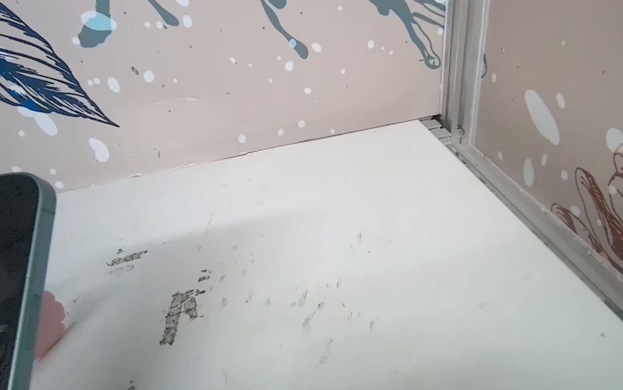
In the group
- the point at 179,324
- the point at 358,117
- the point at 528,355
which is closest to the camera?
the point at 528,355

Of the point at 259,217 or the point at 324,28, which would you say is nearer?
the point at 259,217

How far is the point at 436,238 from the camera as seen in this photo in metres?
0.293

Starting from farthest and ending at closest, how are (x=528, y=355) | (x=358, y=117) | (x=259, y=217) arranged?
(x=358, y=117) > (x=259, y=217) > (x=528, y=355)

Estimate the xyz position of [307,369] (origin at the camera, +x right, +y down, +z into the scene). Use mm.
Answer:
(-1, 100, 220)

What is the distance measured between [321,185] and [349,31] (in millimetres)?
191

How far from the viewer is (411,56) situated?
47.2cm

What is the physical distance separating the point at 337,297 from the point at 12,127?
418 mm

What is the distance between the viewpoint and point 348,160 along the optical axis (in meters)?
0.417

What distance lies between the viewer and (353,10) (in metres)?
0.441

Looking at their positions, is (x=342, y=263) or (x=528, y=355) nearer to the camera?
(x=528, y=355)

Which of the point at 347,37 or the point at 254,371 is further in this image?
the point at 347,37

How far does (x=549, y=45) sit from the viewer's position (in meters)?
0.324

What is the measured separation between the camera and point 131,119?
1.536 ft

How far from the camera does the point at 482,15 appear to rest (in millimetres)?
418

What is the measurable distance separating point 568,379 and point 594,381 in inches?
0.53

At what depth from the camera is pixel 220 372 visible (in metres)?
0.230

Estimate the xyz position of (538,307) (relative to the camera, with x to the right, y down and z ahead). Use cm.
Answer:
(15.2, 7.1, 22.3)

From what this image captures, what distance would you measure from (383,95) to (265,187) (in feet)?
0.689

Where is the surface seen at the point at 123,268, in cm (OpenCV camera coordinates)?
(-15.4, 5.9, 32.6)

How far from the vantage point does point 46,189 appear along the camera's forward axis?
0.523 feet

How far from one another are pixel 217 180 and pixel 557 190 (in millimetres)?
359

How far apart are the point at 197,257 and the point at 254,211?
0.226 feet
